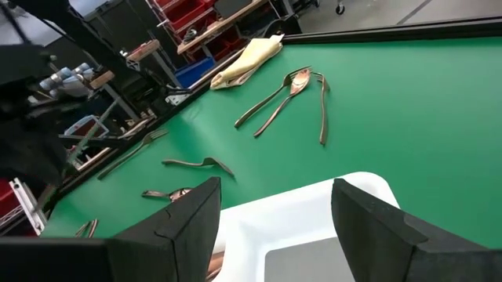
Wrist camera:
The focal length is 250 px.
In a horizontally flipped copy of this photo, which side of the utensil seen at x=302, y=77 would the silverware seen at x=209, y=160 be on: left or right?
Right
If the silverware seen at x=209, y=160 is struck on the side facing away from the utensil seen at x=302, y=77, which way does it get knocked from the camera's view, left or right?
Right
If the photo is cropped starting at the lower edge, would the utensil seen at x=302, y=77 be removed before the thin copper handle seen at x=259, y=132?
No
